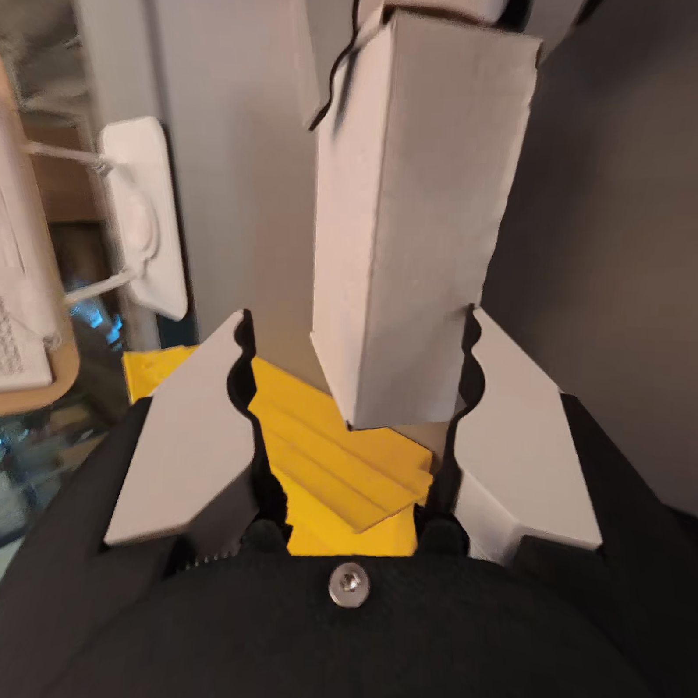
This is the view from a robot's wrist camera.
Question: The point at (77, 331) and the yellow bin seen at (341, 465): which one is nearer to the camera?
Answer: the yellow bin seen at (341, 465)

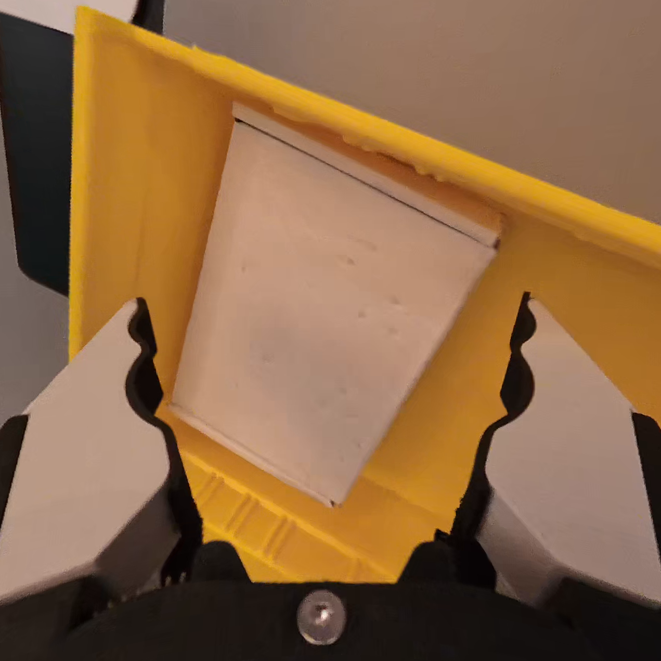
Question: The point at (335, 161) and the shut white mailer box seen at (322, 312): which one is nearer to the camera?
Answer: the point at (335, 161)

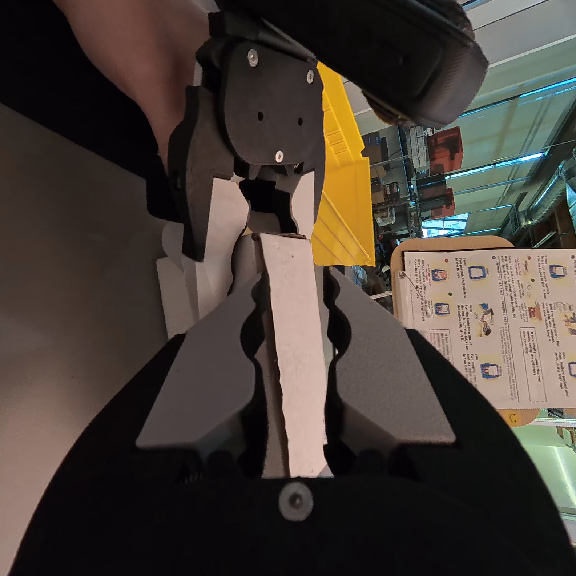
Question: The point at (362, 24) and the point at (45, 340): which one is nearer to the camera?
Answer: the point at (362, 24)

